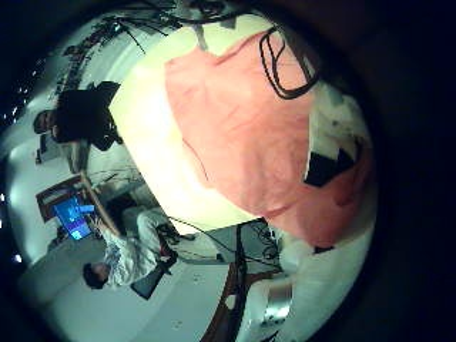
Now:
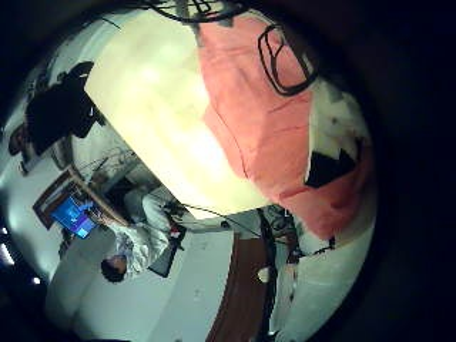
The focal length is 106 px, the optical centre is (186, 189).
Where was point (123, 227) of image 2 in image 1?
[114, 236]
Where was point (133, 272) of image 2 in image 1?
[112, 283]
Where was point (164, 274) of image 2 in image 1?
[146, 296]
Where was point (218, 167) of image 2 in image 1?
[195, 180]
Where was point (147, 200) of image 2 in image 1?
[142, 216]
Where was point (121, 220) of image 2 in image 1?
[115, 229]
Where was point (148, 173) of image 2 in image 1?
[151, 194]
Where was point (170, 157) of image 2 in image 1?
[160, 170]
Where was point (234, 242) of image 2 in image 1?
[228, 278]
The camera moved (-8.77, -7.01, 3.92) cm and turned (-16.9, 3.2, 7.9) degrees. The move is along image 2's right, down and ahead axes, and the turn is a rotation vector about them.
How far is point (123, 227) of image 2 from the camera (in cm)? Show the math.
Match in image 1: (114, 236)
Lens distortion: too large to triangulate
Estimated depth: about 84.5 cm
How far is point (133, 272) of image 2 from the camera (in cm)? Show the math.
Match in image 1: (112, 283)
Lens distortion: too large to triangulate
Estimated depth: about 76.6 cm
